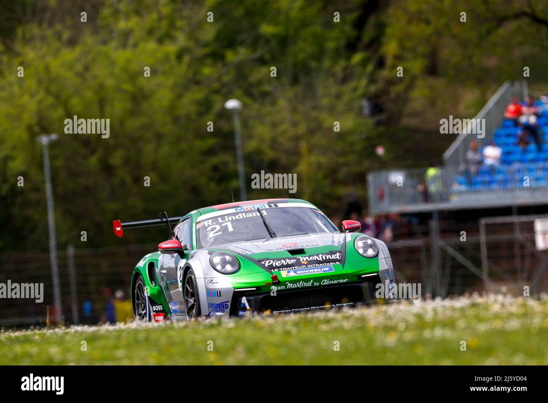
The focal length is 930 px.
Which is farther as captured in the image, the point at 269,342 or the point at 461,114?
the point at 461,114

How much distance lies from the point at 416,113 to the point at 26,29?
26.4m

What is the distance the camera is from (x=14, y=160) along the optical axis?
4122 centimetres

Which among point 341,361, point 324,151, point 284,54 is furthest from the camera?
point 284,54

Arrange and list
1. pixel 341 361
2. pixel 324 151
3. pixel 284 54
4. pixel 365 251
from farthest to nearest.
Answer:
pixel 284 54
pixel 324 151
pixel 365 251
pixel 341 361

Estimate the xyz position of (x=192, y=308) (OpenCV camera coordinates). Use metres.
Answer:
(-0.95, 1.24, 10.77)

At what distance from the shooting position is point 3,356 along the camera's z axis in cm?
830

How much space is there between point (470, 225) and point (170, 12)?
976 inches

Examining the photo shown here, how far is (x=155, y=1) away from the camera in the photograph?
48375mm

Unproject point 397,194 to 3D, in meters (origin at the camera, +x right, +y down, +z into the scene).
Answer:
(4.12, -0.25, 30.92)

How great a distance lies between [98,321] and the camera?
1045 inches

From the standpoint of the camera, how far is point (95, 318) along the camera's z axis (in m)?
26.9

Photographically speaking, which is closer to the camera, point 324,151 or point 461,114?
point 324,151

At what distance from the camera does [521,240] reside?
984 inches

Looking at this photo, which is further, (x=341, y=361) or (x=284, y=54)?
(x=284, y=54)

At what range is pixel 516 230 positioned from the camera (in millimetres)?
24562

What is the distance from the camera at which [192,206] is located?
46.3m

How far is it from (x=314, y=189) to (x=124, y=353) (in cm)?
3746

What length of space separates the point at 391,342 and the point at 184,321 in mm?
3856

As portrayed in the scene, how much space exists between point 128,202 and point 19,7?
1507cm

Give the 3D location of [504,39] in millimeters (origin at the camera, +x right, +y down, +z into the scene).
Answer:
(11493, -8050, 46281)

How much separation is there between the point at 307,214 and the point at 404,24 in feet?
123

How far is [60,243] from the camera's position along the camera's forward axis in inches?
1647
